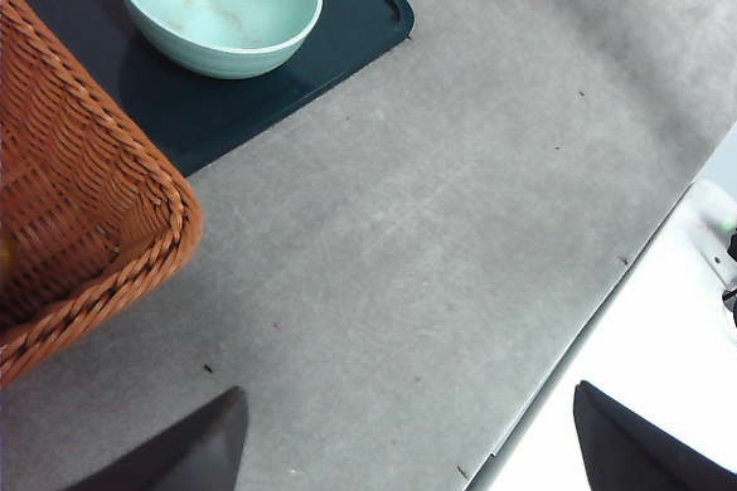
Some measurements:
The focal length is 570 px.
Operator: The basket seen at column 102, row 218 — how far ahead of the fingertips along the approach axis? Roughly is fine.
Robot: 19 cm
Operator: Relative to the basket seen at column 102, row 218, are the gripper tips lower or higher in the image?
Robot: lower
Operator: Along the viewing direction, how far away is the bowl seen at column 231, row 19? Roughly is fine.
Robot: 40 cm
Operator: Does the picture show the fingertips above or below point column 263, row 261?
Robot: below
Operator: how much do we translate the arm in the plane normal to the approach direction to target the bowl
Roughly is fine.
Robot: left by 13 cm; up by 9 cm
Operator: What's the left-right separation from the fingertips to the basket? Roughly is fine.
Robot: left by 16 cm
